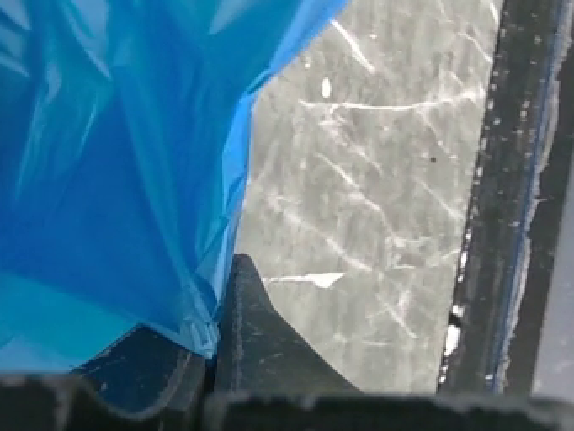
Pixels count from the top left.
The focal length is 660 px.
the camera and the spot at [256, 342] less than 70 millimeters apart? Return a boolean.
false
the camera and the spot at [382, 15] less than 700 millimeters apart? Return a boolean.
true
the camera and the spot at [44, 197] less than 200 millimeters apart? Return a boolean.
true
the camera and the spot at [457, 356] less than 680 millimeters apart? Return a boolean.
true
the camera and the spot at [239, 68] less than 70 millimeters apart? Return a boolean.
false
